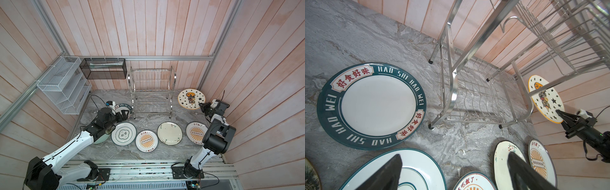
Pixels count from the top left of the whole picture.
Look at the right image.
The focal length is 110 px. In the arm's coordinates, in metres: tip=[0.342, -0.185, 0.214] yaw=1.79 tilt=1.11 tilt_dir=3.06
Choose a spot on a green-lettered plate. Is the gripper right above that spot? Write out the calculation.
Green-lettered plate: at (371, 105)
Spot straight below the gripper: (410, 163)
Offset right in the picture ≈ -0.108 m
Offset up in the picture ≈ 0.107 m
Picture right, in the arm's axes = (cos(yaw), sin(yaw)) = (cos(1.79), sin(1.79)) = (-0.217, 0.976)
Picture up, in the arm's axes = (-sin(yaw), cos(yaw)) = (-0.976, -0.217)
Move = offset right * picture right + offset up * picture up = -0.108 * (-0.217, 0.976) + 0.107 * (-0.976, -0.217) = (-0.081, -0.129) m
Goal = tip + move = (0.342, -0.185) + (-0.081, -0.129) = (0.261, -0.314) m
Distance to move = sqrt((-0.081)^2 + (-0.129)^2) = 0.152 m
Lined up (within 0.02 m)? 0.152 >= 0.02, so no
